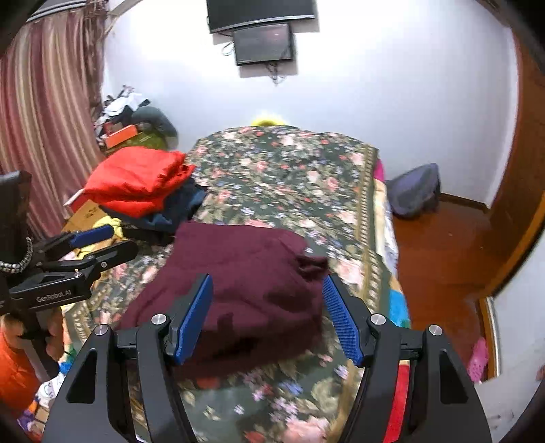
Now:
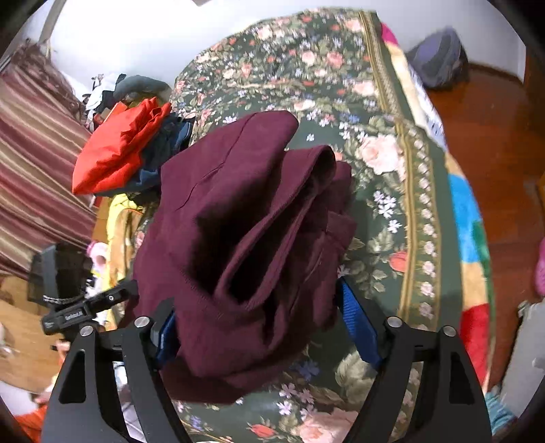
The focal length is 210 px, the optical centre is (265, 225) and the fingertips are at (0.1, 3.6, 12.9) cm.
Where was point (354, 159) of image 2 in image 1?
[333, 271]
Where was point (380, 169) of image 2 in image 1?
[347, 281]
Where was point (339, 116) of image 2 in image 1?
[329, 240]
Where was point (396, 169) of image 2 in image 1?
[357, 283]
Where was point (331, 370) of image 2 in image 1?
[309, 389]
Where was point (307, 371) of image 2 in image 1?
[294, 389]
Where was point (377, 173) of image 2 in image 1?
[345, 283]
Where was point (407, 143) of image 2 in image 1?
[369, 267]
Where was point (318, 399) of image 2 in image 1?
[300, 409]
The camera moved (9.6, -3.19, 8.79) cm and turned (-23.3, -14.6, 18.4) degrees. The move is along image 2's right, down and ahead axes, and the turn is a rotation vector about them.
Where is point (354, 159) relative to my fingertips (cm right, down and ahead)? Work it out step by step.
Match in image 1: (333, 271)
Lens distortion: large, but it has little effect on this depth
Without the rotation = (333, 271) rotated by (23.3, 14.6, -18.4) degrees = (399, 148)
Parallax in x = 399 - 354 = 45 px
Pixels from centre = 399 - 265 = 134 px
Depth = (focal length * move right - pixels from centre * move ahead) / parallax = (210 * 9.6 - 134 * 8.79) / 45 = (2016 - 1177.86) / 45 = 838.14 / 45 = 18.6 cm
Right of the camera ~ 8.8 cm
Down from the camera ~ -6.5 cm
From the fingertips = (right, down, depth) - fingertips = (8.8, -6.5, 18.6) - (0.1, 3.6, 12.9) = (8.7, -10.1, 5.7) cm
Between the fingers? no
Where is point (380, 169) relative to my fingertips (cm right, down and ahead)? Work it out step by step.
Match in image 1: (347, 281)
Lens distortion: too large to triangulate
Depth by eye ~ 18.1 cm
Right of the camera ~ 11.5 cm
Down from the camera ~ -5.5 cm
From the fingertips = (right, down, depth) - fingertips = (11.5, -5.5, 18.1) - (0.1, 3.6, 12.9) = (11.4, -9.1, 5.2) cm
Between the fingers? no
